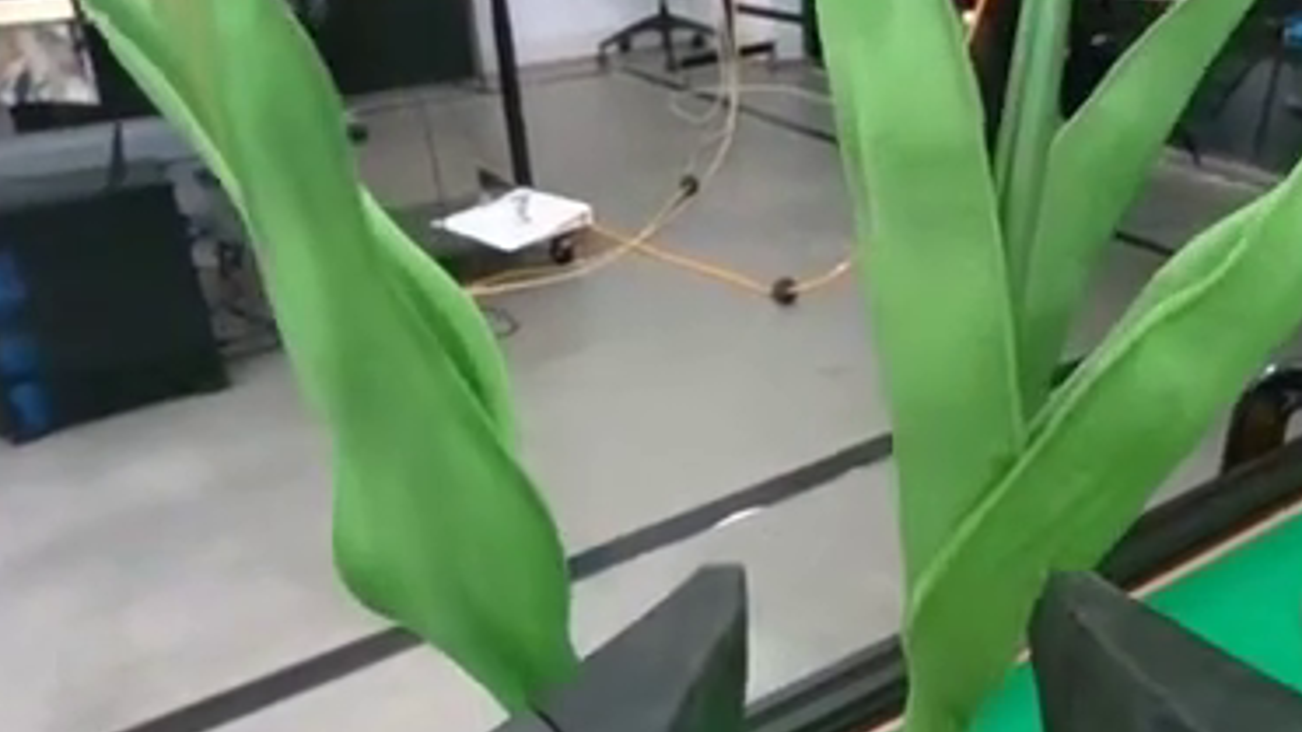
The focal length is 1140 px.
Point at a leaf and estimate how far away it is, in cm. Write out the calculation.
Pixel: (908, 103)
Edge pixels: (852, 184), (983, 162)
Size in the image = √((983 - 852)² + (184 - 162)²) = 133 px
Physical size ≈ 1.5 cm
Distance = focal length × physical size / size in the image = 1140 × 1.5 / 133 = 12.9 cm
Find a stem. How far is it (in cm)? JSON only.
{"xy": [1027, 138], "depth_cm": 13.5}
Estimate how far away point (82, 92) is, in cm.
238.5
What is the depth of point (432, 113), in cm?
403.9
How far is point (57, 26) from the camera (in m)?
2.288
